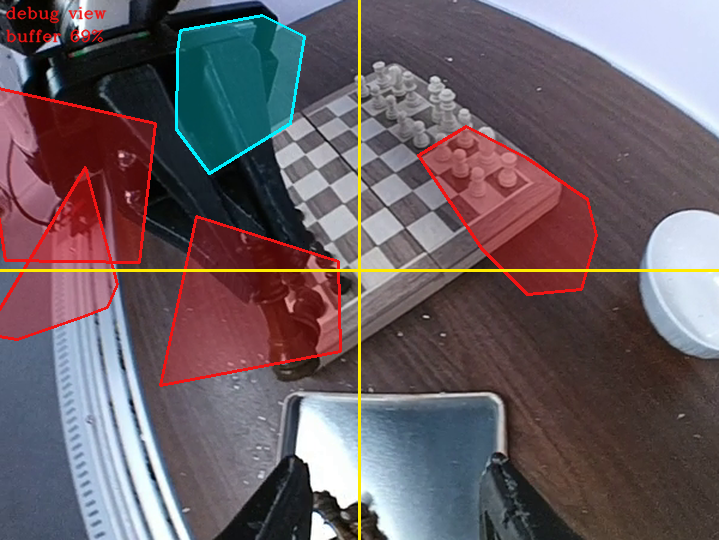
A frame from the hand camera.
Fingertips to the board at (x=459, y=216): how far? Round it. 28 centimetres
